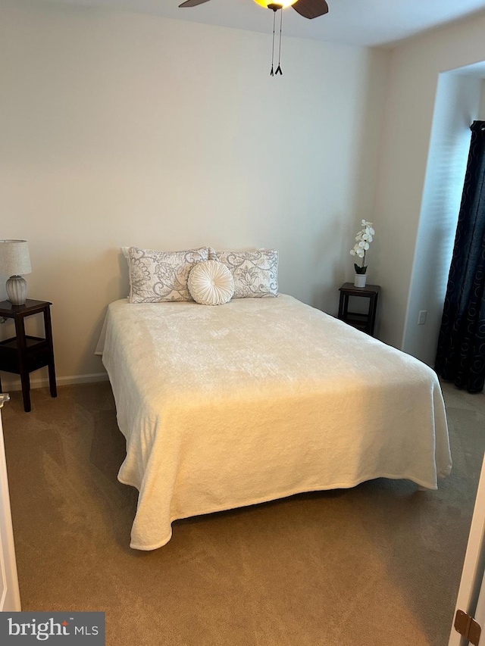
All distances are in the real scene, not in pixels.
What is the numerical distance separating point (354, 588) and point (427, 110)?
3185 millimetres

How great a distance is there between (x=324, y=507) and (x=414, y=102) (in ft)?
9.79

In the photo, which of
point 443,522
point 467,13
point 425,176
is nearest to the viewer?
point 443,522

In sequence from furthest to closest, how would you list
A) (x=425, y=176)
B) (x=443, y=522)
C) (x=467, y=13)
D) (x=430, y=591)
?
(x=425, y=176), (x=467, y=13), (x=443, y=522), (x=430, y=591)

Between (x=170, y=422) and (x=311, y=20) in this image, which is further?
(x=311, y=20)

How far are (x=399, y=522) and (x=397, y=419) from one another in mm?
474

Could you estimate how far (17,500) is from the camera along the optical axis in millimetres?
2320

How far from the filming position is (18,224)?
129 inches

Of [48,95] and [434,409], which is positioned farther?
[48,95]

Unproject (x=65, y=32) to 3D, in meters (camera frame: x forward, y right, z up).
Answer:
(3.12, -1.13, 1.86)

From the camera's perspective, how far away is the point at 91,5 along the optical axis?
313cm

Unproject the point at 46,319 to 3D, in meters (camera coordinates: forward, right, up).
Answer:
(3.23, -1.29, 0.02)

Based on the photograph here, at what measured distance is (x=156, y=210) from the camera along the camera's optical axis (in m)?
3.59

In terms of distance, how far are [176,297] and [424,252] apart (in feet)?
6.32

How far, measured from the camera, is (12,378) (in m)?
3.46

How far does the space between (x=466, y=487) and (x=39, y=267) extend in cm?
299

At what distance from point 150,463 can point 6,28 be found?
2.83 meters

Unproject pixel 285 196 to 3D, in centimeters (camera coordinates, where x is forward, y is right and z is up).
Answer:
(390, 34, 101)

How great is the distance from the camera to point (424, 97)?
140 inches

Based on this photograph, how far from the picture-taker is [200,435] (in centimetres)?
196

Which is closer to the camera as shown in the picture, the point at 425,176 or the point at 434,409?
the point at 434,409

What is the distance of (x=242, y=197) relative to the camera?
379cm

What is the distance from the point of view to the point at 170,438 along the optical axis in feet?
6.25
